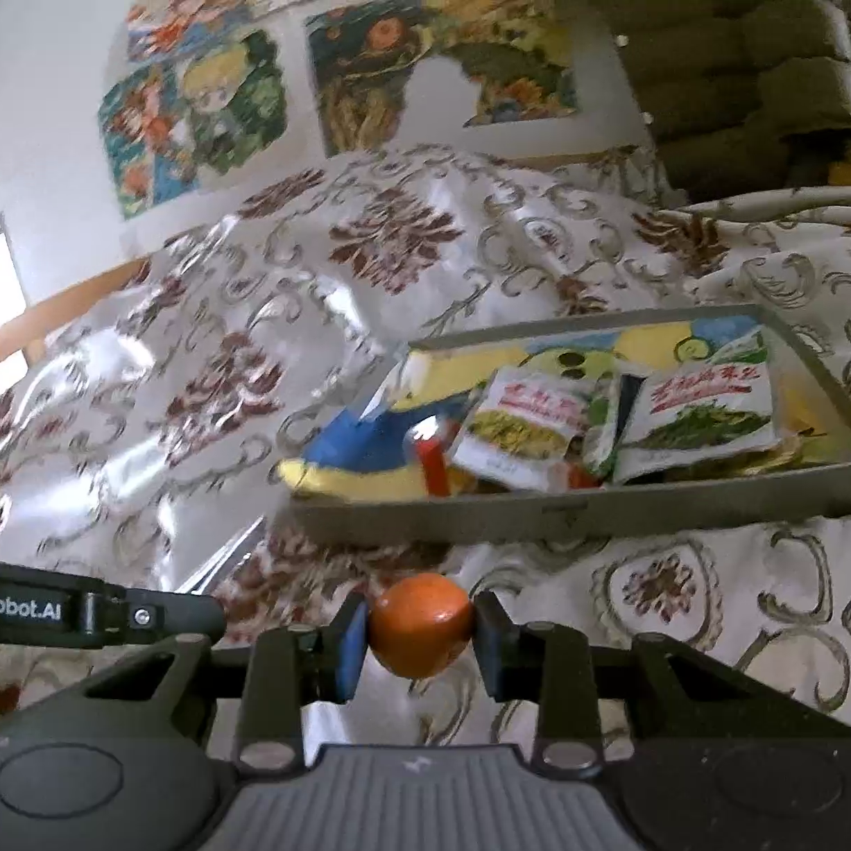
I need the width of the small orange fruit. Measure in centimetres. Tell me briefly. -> It measures about 3.0 cm.
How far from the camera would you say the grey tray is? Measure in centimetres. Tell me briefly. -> Estimated at 25.6 cm.
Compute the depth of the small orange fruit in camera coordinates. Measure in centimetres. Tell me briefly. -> Close to 12.9 cm.
